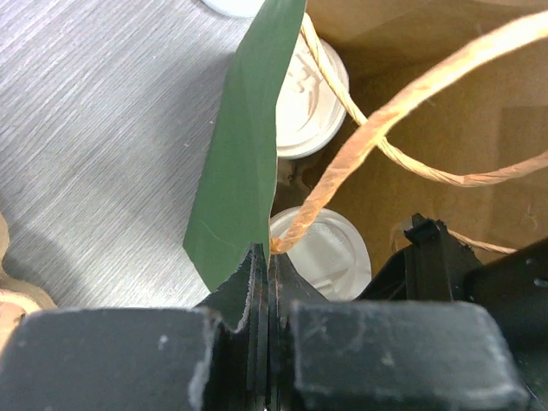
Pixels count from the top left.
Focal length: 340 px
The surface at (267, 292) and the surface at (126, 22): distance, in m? 0.315 meters
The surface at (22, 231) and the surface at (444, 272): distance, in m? 0.330 meters
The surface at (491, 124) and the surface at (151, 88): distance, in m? 0.279 meters
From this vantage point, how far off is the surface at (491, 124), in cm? 17.0 centimeters
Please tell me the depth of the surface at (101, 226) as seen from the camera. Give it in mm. 318 millimeters
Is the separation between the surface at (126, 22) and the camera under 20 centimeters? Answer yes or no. no
